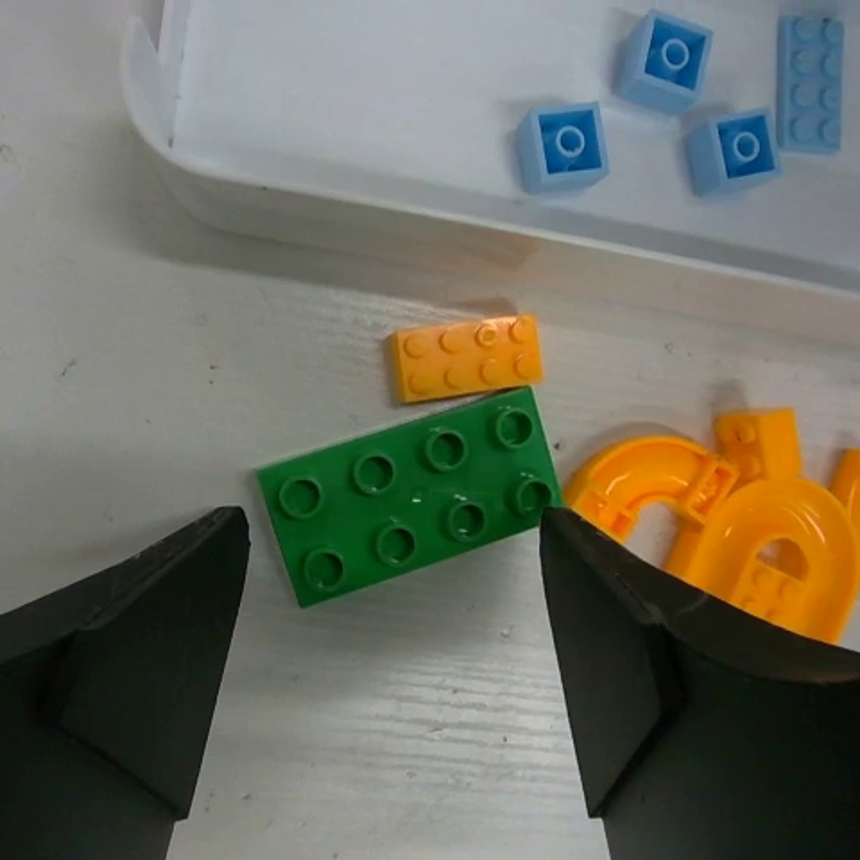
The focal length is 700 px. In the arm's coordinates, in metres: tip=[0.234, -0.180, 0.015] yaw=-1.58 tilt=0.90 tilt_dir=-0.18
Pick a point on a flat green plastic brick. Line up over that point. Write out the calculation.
Flat green plastic brick: at (407, 497)
Where the gripper would land: (400, 515)
Offset right in the picture ≈ 0.001 m
Offset up in the picture ≈ 0.004 m
Picture right, in the arm's axes = (cos(yaw), sin(yaw)) = (cos(-1.58), sin(-1.58)) = (-0.009, -1.000)
Picture up, in the arm's axes = (-sin(yaw), cos(yaw)) = (1.000, -0.009)
Move = offset right × picture right + offset up × picture up = 0.001 × (-0.009, -1.000) + 0.004 × (1.000, -0.009) = (0.004, -0.001) m
Goal = tip + move = (0.234, -0.180) + (0.004, -0.001) = (0.238, -0.181) m
Distance to move = √(0.004² + (-0.001)²) = 0.004 m
Lined up before the move (within 0.02 m)? 0.004 < 0.02, so yes
